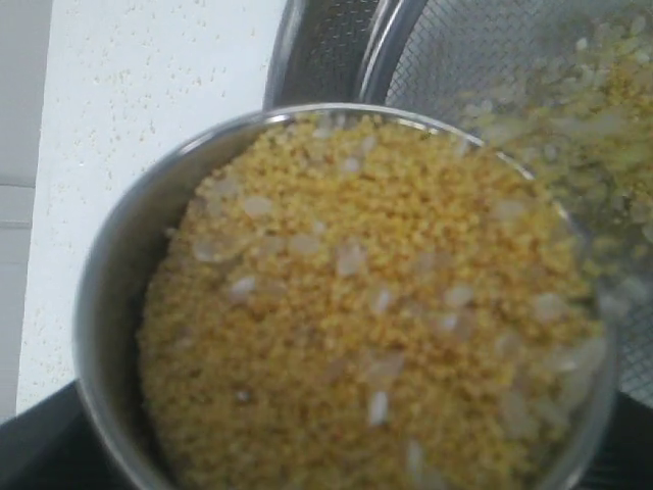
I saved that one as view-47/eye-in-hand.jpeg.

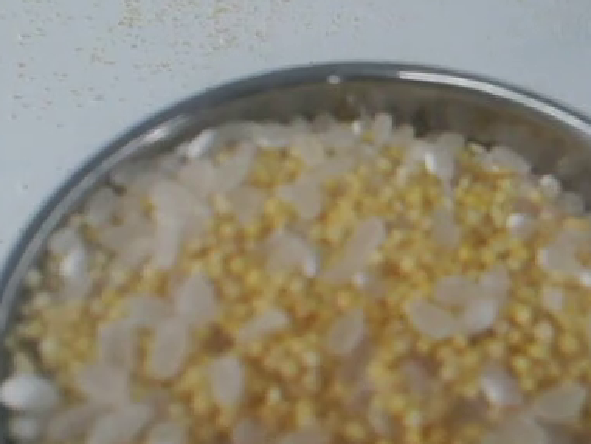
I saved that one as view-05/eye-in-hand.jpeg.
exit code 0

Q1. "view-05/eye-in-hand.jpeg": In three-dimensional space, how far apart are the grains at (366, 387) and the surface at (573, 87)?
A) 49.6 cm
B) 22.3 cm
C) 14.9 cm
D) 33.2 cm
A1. D) 33.2 cm

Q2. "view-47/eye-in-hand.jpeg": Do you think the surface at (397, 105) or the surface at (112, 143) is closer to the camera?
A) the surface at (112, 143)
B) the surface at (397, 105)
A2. B) the surface at (397, 105)

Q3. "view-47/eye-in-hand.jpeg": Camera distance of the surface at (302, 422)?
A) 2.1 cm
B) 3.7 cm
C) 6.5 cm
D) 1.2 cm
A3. C) 6.5 cm

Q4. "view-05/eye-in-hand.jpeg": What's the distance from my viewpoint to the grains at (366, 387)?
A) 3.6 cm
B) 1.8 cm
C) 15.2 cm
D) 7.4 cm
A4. D) 7.4 cm

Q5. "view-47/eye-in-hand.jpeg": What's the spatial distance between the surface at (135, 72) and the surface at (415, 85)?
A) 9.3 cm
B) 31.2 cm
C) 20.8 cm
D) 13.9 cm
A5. C) 20.8 cm

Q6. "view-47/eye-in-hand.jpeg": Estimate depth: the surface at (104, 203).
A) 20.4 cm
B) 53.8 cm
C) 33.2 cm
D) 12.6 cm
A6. C) 33.2 cm

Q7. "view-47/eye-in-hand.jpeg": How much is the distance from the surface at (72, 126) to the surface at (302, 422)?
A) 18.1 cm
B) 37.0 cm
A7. B) 37.0 cm

